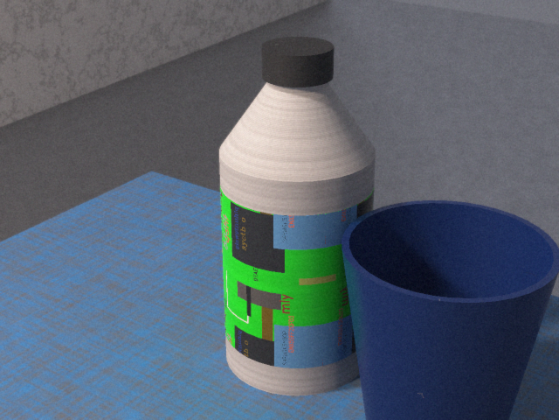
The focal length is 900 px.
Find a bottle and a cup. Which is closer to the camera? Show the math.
Bottle: pixel (292, 224), depth ≈ 36.7 cm
Cup: pixel (444, 335), depth ≈ 32.4 cm
Compare the depths: 32.4 < 36.7
Answer: cup
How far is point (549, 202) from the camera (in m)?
2.725
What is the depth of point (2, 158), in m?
3.057
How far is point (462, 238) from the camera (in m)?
0.391
